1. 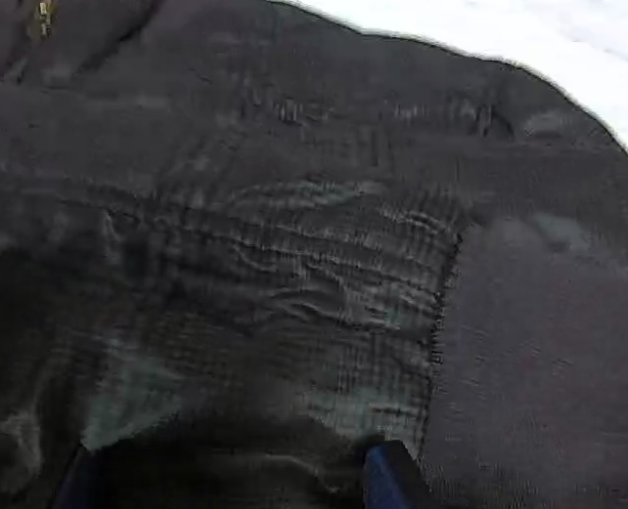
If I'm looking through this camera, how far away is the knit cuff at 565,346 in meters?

0.138

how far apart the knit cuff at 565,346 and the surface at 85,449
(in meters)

0.111

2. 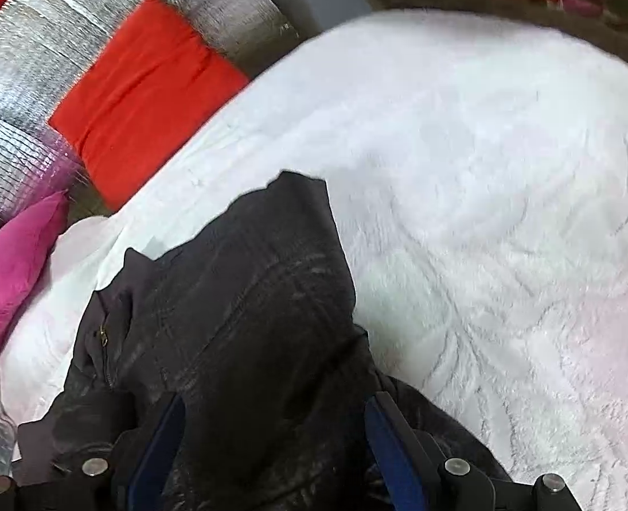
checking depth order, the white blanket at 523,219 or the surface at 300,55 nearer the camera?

white blanket at 523,219

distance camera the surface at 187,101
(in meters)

0.606

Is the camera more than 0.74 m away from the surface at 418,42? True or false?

False.

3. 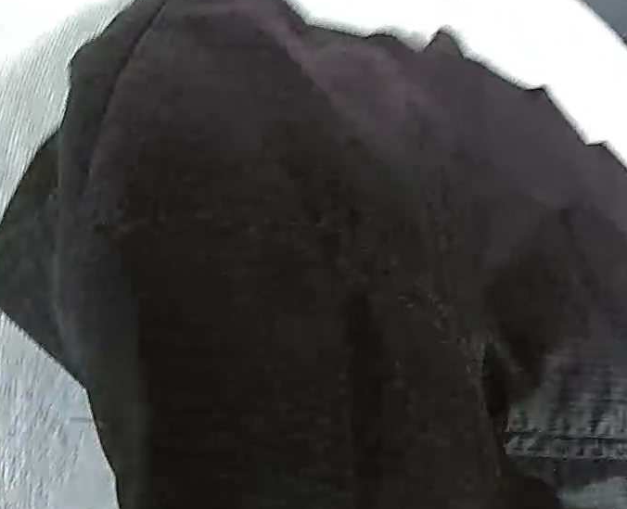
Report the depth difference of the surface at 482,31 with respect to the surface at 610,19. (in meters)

-0.660

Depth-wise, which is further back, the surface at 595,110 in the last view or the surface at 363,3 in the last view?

surface at 595,110 in the last view

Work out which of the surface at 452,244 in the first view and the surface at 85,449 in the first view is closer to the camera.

surface at 85,449 in the first view

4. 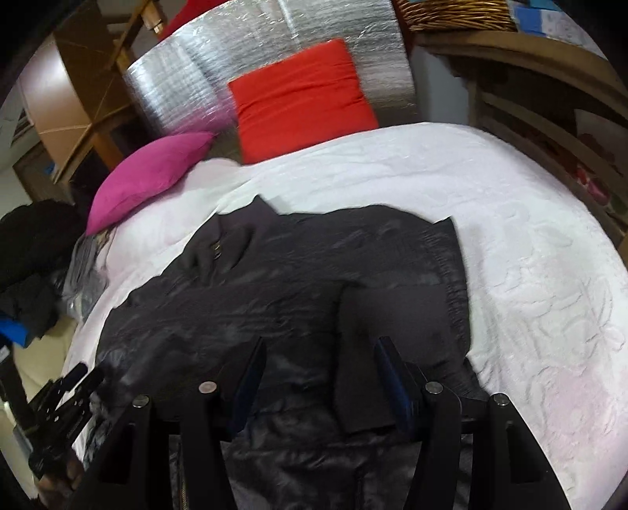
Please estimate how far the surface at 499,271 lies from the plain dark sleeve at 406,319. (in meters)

0.128

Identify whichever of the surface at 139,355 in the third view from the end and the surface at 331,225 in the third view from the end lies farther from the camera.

surface at 139,355 in the third view from the end

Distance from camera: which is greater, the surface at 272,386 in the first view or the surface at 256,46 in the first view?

surface at 256,46 in the first view

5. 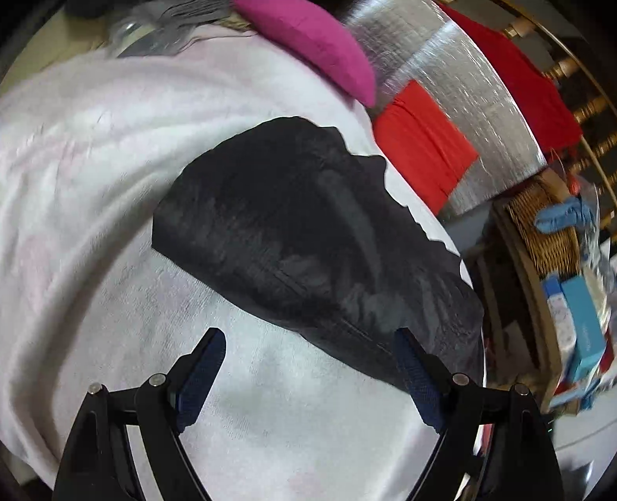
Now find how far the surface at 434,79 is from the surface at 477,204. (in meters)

0.613

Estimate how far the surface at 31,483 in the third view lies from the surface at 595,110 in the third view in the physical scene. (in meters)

0.470

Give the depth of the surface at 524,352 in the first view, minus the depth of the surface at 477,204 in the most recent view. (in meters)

-0.793

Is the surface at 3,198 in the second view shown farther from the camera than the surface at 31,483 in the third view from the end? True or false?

True.

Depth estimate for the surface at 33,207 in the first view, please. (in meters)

0.140

